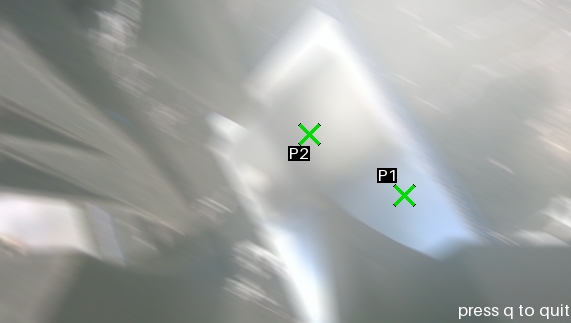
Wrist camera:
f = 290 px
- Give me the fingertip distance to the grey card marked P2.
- ~3.8cm
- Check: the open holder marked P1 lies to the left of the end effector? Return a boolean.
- false
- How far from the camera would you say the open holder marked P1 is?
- ~12.9cm
